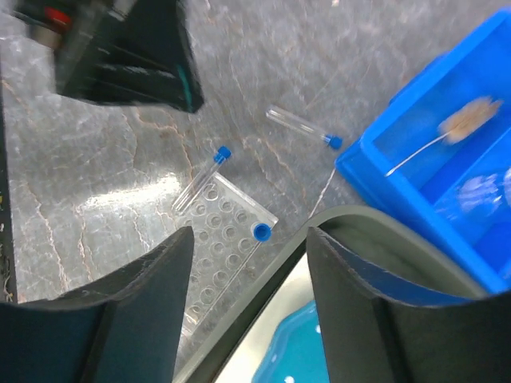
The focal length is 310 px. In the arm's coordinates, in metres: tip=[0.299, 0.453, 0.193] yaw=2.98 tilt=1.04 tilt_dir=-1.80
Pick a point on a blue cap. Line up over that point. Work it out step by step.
Blue cap: at (261, 230)
Going straight down, the gripper lands at: (234, 240)
Error right in the image ≈ 0.028 m
Error up in the image ≈ 0.010 m
Image right, in the arm's axes = (cos(yaw), sin(yaw)) = (cos(2.98), sin(2.98)) = (-0.987, 0.161)
Image up, in the arm's axes = (-sin(yaw), cos(yaw)) = (-0.161, -0.987)
Move = error right * image right + error up * image up = 0.028 * (-0.987, 0.161) + 0.010 * (-0.161, -0.987) = (-0.029, -0.005) m
Target = tip + move = (0.299, 0.453) + (-0.029, -0.005) = (0.270, 0.448) m
Length of the move = sqrt((-0.029)^2 + (-0.005)^2) = 0.029 m
Lined up before moving (within 0.02 m)? 0.029 >= 0.02, so no
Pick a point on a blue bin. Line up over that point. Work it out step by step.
Blue bin: at (474, 71)
Going straight down, the gripper lands at: (234, 240)
Error right in the image ≈ 0.256 m
Error up in the image ≈ 0.176 m
Image right, in the arm's axes = (cos(yaw), sin(yaw)) = (cos(2.98), sin(2.98)) = (-0.987, 0.161)
Image up, in the arm's axes = (-sin(yaw), cos(yaw)) = (-0.161, -0.987)
Move = error right * image right + error up * image up = 0.256 * (-0.987, 0.161) + 0.176 * (-0.161, -0.987) = (-0.281, -0.132) m
Target = tip + move = (0.299, 0.453) + (-0.281, -0.132) = (0.018, 0.321) m
Length of the move = sqrt((-0.281)^2 + (-0.132)^2) = 0.310 m
Lined up before moving (within 0.02 m)? 0.310 >= 0.02, so no
